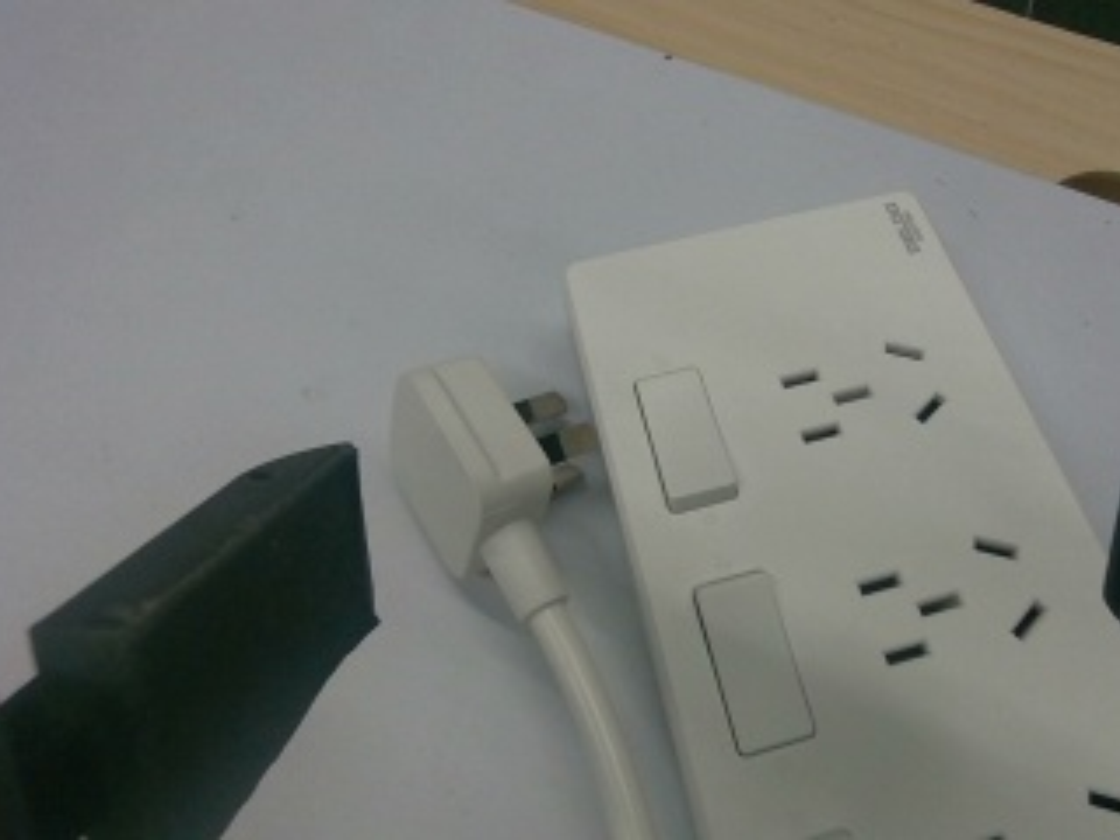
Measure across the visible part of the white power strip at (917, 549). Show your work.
True size ≈ 8.4 cm
Endpoints: (644, 617), (1079, 510)
Size in pixels = √((1079 − 644)² + (617 − 510)²) = 448 px
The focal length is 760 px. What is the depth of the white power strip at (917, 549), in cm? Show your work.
Distance from the camera = focal length × true size / size in pixels = 760 × 8.4 / 448 = 14.2 cm
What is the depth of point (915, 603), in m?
0.136
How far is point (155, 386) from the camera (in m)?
0.186
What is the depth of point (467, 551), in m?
0.147
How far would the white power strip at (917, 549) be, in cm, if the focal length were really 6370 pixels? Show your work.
Distance from the camera = focal length × true size / size in pixels = 6370 × 8.4 / 448 = 119.4 cm
